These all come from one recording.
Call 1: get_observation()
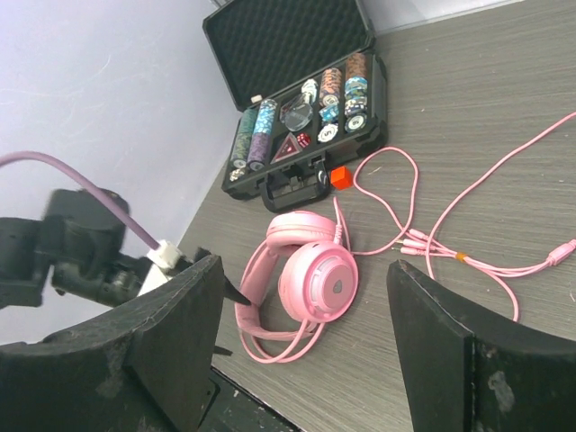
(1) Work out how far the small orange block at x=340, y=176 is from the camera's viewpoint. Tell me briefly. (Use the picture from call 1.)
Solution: It's roughly 610 mm from the lens.
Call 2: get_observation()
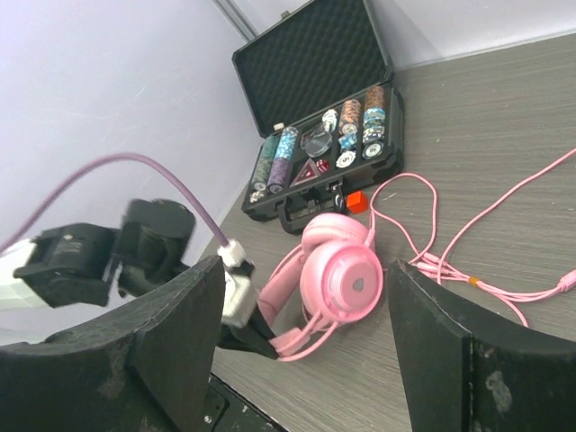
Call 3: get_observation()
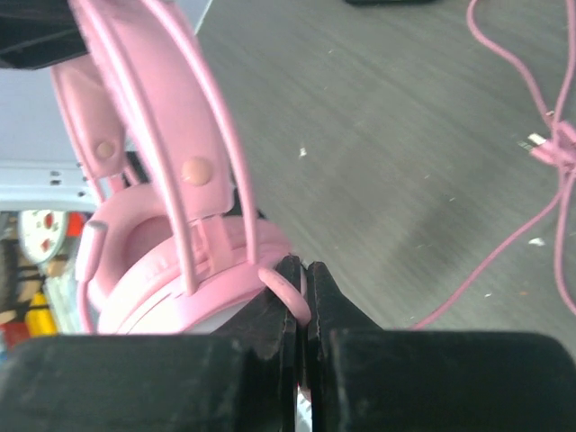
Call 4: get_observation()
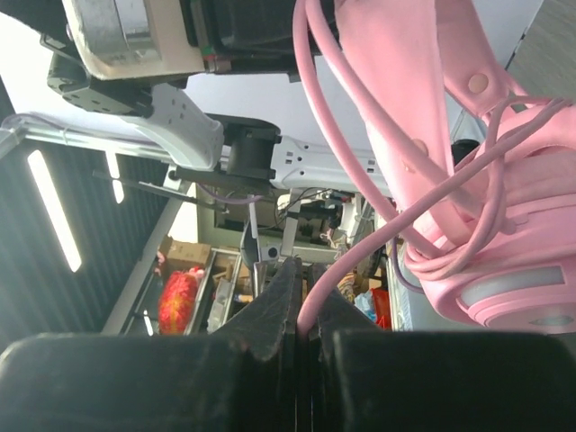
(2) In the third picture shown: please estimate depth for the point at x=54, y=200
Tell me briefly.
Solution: Its depth is about 439 mm.
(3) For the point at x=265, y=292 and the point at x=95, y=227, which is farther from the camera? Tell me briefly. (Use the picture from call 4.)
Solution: Farther: the point at x=95, y=227
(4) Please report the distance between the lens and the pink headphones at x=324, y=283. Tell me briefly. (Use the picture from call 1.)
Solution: Its depth is about 451 mm.
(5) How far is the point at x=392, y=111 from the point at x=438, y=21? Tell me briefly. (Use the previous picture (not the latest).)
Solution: roughly 99 mm
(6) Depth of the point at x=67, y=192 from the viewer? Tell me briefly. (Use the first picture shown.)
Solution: Roughly 368 mm from the viewpoint.
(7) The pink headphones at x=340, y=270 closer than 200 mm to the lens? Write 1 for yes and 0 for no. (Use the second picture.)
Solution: 0
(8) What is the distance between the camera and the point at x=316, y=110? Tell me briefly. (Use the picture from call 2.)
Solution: The point at x=316, y=110 sits about 839 mm away.
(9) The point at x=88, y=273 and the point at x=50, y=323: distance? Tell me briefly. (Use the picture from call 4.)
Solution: They're about 531 mm apart.
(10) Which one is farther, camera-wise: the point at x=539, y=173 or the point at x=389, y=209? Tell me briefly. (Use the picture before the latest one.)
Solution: The point at x=389, y=209 is deeper.
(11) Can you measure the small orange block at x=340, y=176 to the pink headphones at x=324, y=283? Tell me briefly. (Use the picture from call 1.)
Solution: About 216 mm.
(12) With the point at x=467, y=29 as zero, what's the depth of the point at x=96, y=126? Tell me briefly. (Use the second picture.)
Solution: 111 mm.
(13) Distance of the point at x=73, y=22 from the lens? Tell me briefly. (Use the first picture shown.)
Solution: It's about 753 mm away.
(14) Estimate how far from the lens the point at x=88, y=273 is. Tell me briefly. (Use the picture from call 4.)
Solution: Around 3672 mm.
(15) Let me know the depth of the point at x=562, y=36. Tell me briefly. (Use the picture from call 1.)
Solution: I'd estimate 510 mm.
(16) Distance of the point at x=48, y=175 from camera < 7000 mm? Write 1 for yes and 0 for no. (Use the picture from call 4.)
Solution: 1
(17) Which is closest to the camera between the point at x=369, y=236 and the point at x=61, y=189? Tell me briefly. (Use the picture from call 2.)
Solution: I'd say the point at x=369, y=236.
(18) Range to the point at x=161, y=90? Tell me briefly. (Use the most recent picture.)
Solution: 365 mm.
